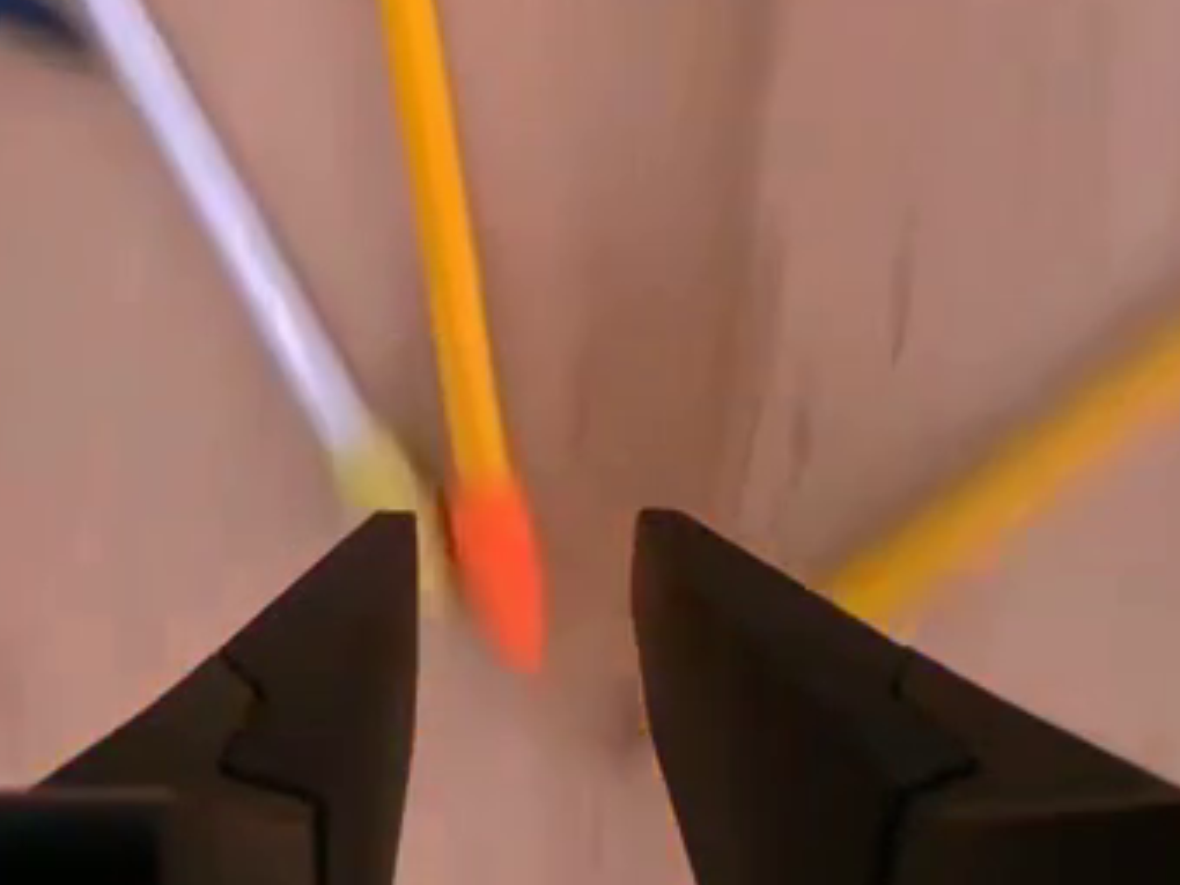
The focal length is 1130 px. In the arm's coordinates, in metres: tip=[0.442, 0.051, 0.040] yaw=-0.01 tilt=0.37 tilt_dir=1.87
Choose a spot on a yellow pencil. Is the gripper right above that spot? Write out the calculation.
Yellow pencil: at (494, 532)
Spot straight below the gripper: (552, 492)
Error right in the image ≈ -0.007 m
Error up in the image ≈ -0.005 m
Image right, in the arm's axes = (cos(yaw), sin(yaw)) = (cos(-0.01), sin(-0.01)) = (1.000, -0.010)
Image up, in the arm's axes = (-sin(yaw), cos(yaw)) = (0.010, 1.000)
Move = error right × image right + error up × image up = -0.007 × (1.000, -0.010) + (-0.005) × (0.010, 1.000) = (-0.007, -0.005) m
Goal = tip + move = (0.442, 0.051) + (-0.007, -0.005) = (0.435, 0.046) m
Distance to move = √((-0.007)² + (-0.005)²) = 0.009 m
Lined up (within 0.02 m)? 0.009 < 0.02, so yes
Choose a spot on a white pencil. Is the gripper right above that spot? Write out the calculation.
White pencil: at (369, 463)
Spot straight below the gripper: (552, 492)
Error right in the image ≈ -0.023 m
Error up in the image ≈ 0.004 m
Image right, in the arm's axes = (cos(yaw), sin(yaw)) = (cos(-0.01), sin(-0.01)) = (1.000, -0.010)
Image up, in the arm's axes = (-sin(yaw), cos(yaw)) = (0.010, 1.000)
Move = error right × image right + error up × image up = -0.023 × (1.000, -0.010) + 0.004 × (0.010, 1.000) = (-0.023, 0.004) m
Goal = tip + move = (0.442, 0.051) + (-0.023, 0.004) = (0.419, 0.055) m
Distance to move = √((-0.023)² + 0.004²) = 0.023 m
Lined up (within 0.02 m)? 0.023 ≥ 0.02, so no
